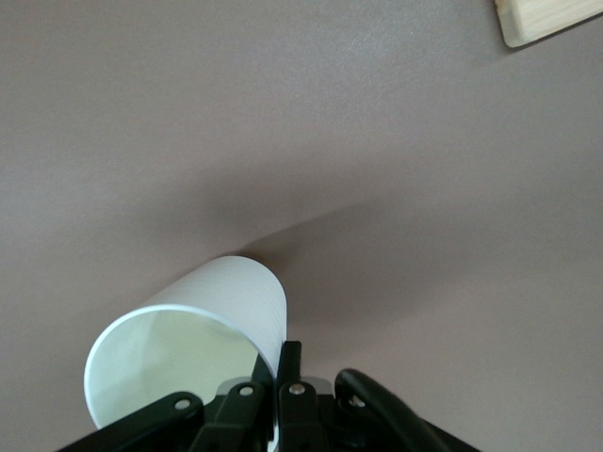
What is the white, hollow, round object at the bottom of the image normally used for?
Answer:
Holding drinks
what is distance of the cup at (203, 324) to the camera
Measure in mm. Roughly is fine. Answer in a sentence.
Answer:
The cup at (203, 324) sits 202 mm from the camera.
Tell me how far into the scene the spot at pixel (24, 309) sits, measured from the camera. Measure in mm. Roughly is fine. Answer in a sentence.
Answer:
The range from the camera to the spot at pixel (24, 309) is 235 mm.
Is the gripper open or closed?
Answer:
The gripper appears to be closed, with its fingers brought together.
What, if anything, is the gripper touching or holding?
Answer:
The gripper appears to be holding a white cup by its rim.
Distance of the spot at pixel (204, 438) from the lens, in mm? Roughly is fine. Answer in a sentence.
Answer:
The spot at pixel (204, 438) lies at roughly 88 mm from the camera.
